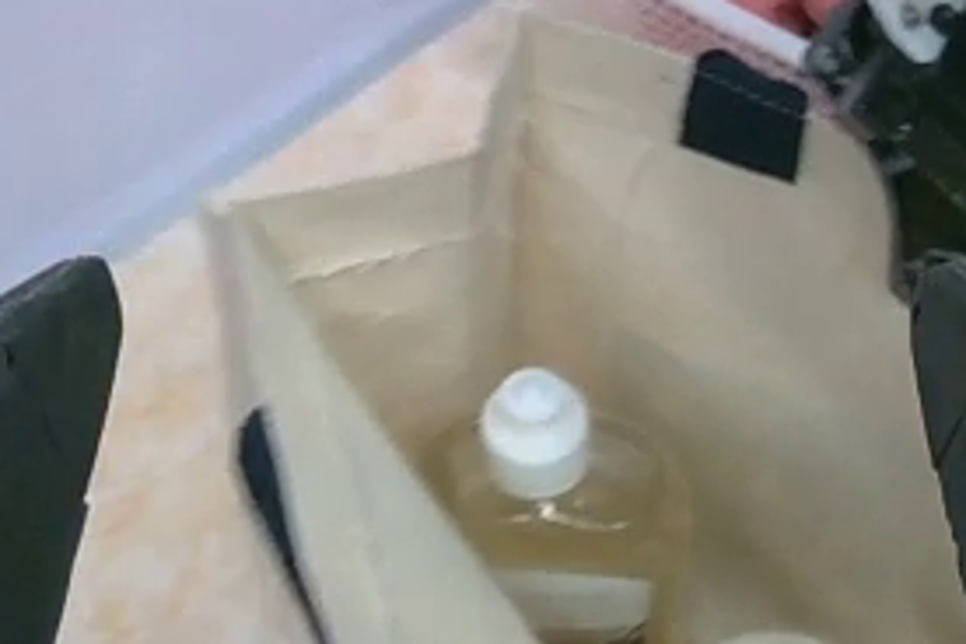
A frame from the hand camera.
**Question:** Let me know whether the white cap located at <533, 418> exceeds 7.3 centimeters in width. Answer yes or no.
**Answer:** no

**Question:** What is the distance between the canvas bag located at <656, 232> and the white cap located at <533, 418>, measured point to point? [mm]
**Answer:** 79

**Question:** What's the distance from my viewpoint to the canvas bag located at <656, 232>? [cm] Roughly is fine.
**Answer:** 43

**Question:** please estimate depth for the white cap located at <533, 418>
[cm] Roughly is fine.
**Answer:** 38

